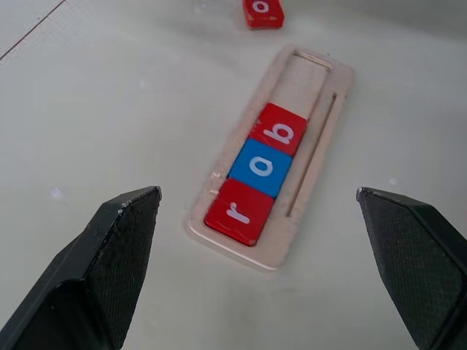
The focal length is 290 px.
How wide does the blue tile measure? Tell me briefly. Somewhere near 31 mm.
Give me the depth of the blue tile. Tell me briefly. About 173 mm.
